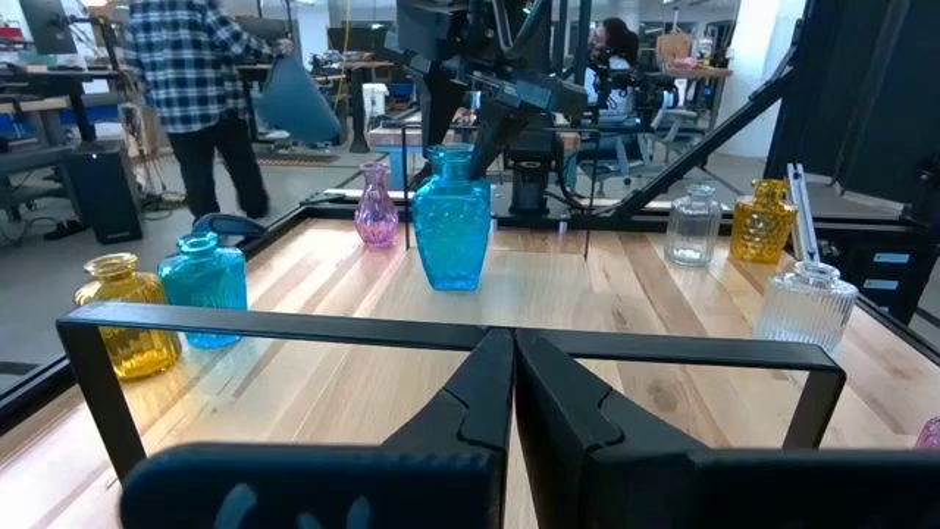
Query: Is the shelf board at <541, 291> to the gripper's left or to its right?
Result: right
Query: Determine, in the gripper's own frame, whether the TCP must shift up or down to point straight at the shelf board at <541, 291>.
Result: down
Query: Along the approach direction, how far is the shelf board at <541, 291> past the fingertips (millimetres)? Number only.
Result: 410
